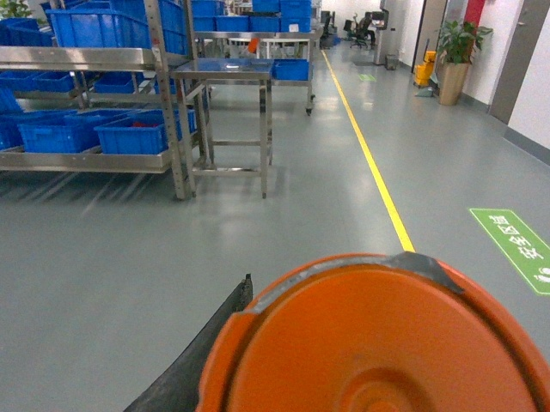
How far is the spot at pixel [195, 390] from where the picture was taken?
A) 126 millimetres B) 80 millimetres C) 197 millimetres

B)

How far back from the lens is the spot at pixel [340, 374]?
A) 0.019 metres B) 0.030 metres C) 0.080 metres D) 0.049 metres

C)

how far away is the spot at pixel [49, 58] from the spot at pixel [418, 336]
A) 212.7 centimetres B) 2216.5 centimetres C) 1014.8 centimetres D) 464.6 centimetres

A)

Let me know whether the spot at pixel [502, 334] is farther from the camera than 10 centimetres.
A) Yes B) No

B)

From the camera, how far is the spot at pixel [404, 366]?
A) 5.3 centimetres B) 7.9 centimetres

B)

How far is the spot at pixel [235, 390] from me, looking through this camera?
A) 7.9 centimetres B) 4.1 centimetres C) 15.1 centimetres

A)

